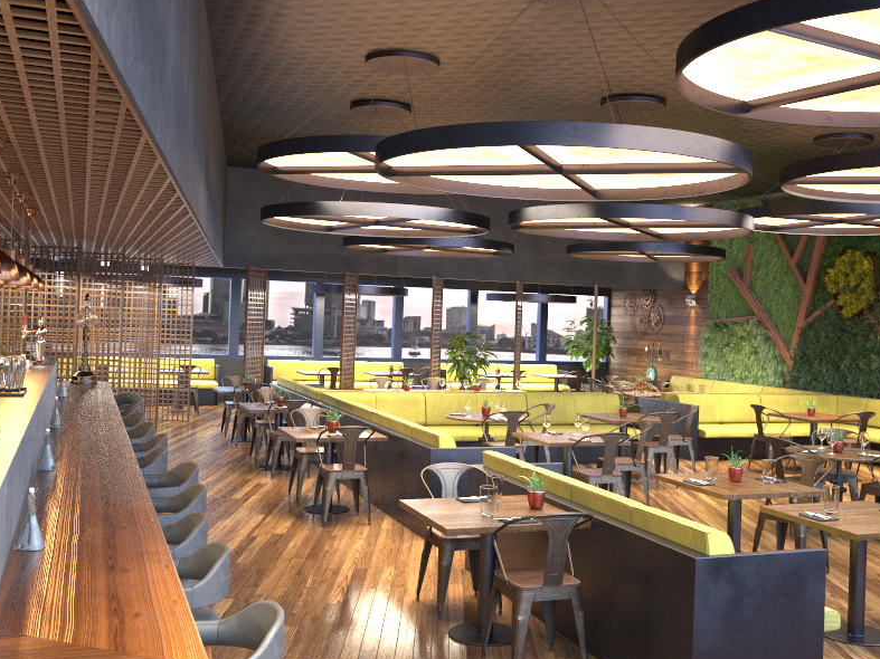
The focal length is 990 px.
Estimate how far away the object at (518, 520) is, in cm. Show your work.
Endpoints: (501, 522), (536, 519)
Real size ≈ 20.9 cm
Size in the image = √((536 - 501)² + (522 - 519)²) = 35 px
Distance = focal length · real size / size in the image = 990 · 20.9 / 35 = 591.2 cm
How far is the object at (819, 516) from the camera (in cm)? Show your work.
Endpoints: (799, 513), (838, 520)
Real size ≈ 25.0 cm
Size in the image = √((838 - 799)² + (520 - 513)²) = 40 px
Distance = focal length · real size / size in the image = 990 · 25.0 / 40 = 618.8 cm
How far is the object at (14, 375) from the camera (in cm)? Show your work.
Endpoints: (15, 356), (13, 391)
Real size ≈ 19.8 cm
Size in the image = √((15 - 13)² + (391 - 356)²) = 35 px
Distance = focal length · real size / size in the image = 990 · 19.8 / 35 = 560.1 cm
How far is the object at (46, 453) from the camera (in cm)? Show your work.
Endpoints: (49, 428), (41, 470)
Real size ≈ 21.6 cm
Size in the image = √((49 - 41)² + (470 - 428)²) = 43 px
Distance = focal length · real size / size in the image = 990 · 21.6 / 43 = 497.3 cm
